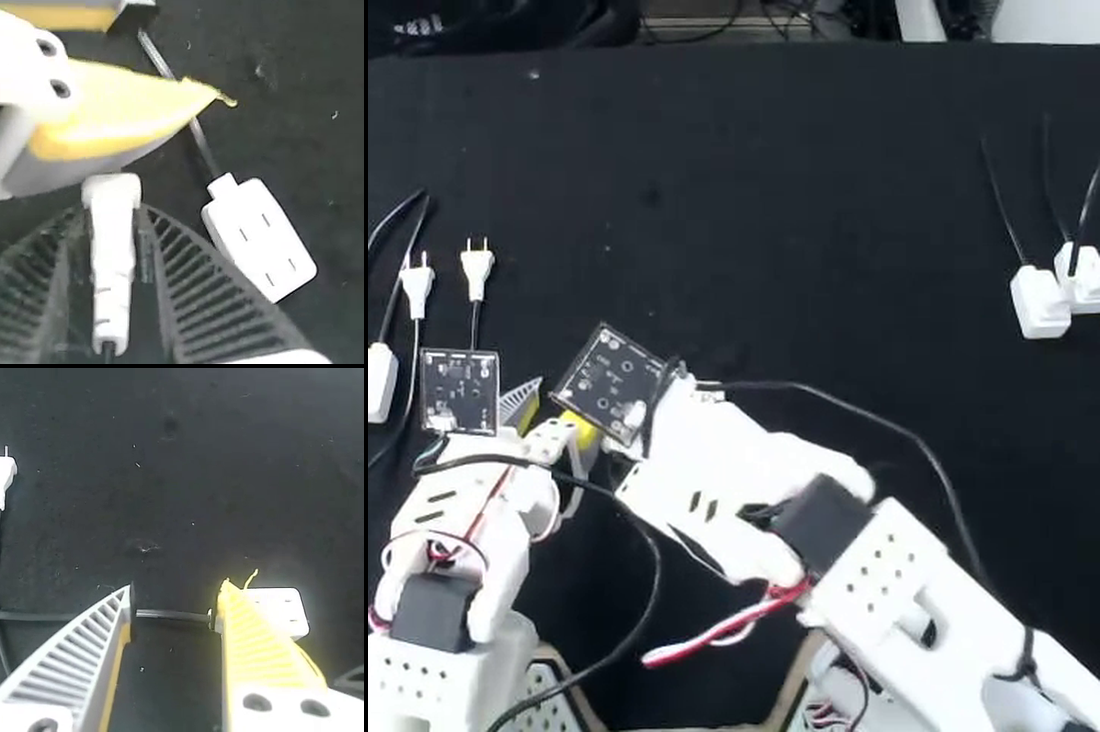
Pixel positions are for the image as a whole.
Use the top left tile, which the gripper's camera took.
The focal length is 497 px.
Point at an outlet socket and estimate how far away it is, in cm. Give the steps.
Pixel: (261, 242)
Edge pixels: (218, 179), (291, 293)
Apparent span = √((291 - 218)² + (293 - 179)²) = 135 px
Physical span ≈ 5.7 cm
Distance = focal length × physical span / apparent span = 497 × 5.7 / 135 = 21.0 cm
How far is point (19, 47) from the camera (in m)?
0.097
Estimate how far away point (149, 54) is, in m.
0.244
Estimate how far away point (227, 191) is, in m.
0.223
